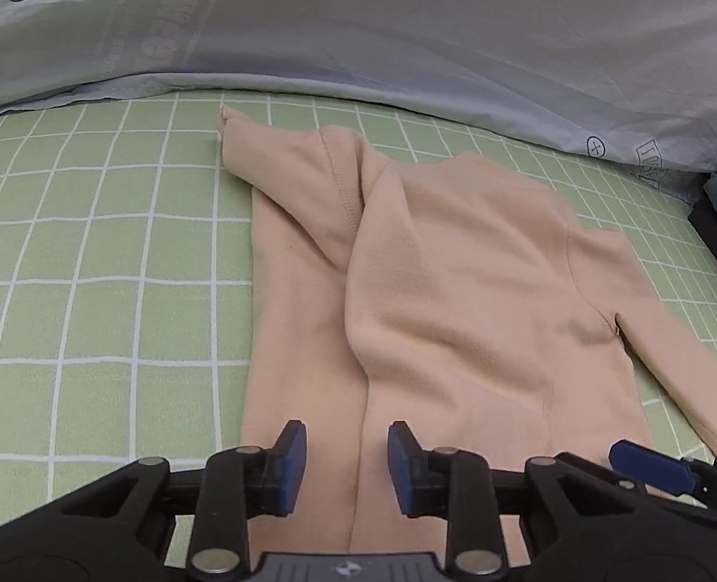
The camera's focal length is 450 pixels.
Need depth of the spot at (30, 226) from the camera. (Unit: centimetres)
20.7 cm.

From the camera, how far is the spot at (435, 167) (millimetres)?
343 mm.

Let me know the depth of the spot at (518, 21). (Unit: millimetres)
344 mm.

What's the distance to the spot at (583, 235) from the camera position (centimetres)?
30.3 cm.

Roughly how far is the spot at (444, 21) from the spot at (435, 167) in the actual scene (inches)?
5.6 in.

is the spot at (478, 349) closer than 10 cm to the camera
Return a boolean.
False

